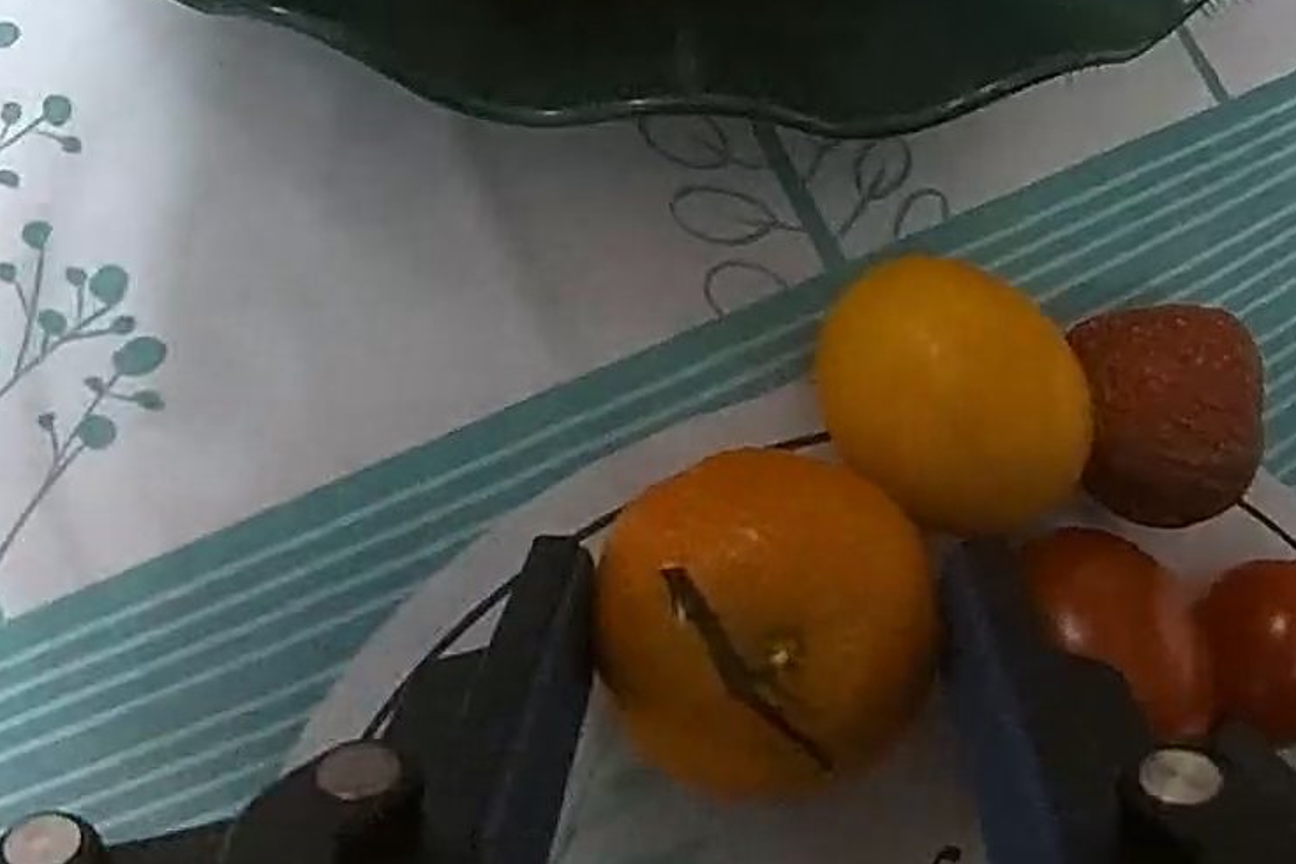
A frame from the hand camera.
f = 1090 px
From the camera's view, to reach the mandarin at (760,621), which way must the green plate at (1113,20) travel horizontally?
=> Left
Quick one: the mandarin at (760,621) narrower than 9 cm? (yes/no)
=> Yes
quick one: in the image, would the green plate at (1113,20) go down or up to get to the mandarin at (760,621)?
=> Down
